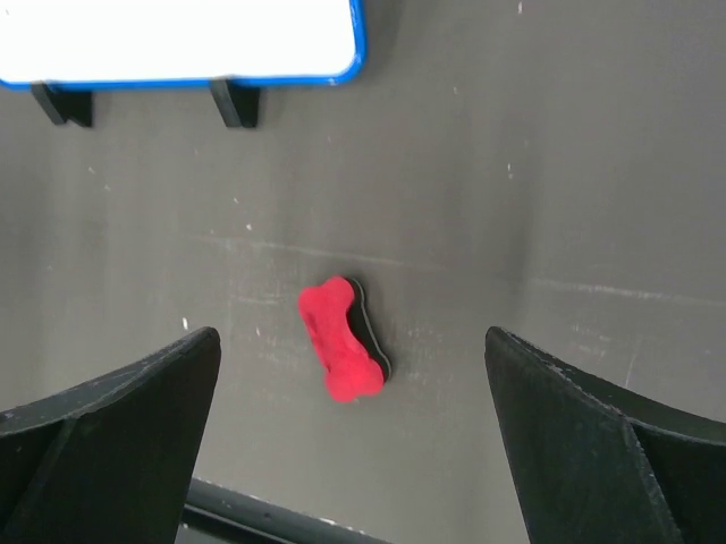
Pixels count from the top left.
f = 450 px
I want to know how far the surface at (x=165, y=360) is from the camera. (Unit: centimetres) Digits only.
10.5
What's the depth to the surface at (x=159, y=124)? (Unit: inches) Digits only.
12.6
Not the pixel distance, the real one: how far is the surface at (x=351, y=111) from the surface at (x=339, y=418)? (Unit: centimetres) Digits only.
19.6
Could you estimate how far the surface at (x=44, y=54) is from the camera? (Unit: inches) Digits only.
11.7
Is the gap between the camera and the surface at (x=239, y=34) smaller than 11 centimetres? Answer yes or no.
No.
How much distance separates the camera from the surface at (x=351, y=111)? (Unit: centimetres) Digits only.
27.2
